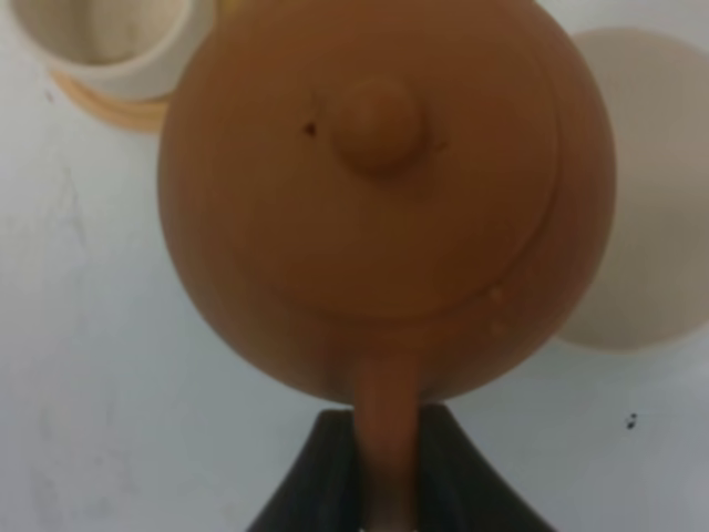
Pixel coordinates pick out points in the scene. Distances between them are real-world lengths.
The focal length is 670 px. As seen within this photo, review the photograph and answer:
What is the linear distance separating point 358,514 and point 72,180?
181mm

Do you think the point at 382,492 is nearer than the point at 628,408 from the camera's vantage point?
Yes

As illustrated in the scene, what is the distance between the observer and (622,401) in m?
0.25

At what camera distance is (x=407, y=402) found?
10.5 centimetres

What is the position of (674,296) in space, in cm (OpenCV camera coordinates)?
(11.7, 0.9, 24.5)

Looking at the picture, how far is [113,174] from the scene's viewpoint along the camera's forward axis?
0.24 metres

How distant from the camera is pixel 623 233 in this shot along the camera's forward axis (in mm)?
243

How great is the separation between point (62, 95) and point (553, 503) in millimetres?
228

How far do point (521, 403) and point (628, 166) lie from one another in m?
0.09

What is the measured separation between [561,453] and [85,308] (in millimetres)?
180

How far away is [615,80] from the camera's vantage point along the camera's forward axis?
0.788ft

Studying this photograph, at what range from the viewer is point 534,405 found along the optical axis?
24.7 cm

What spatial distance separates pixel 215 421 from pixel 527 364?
0.380 ft

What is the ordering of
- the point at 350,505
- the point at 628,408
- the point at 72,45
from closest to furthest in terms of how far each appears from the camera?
the point at 350,505, the point at 72,45, the point at 628,408

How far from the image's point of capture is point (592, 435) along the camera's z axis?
0.25 metres

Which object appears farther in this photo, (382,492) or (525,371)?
(525,371)

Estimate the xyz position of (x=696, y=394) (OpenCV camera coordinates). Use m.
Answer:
(0.127, 0.046, 0.249)

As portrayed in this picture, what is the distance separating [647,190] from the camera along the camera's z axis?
0.24 metres

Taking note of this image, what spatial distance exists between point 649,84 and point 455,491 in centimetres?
20.3

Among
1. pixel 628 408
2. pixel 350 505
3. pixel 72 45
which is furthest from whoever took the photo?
pixel 628 408

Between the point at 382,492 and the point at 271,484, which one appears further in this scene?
the point at 271,484

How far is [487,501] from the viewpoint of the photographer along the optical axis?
0.08 m

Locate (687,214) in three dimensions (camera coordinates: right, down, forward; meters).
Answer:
(0.121, -0.020, 0.244)
